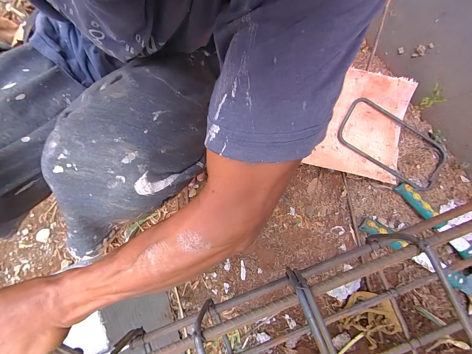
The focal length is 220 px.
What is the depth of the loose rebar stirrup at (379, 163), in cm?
48.7
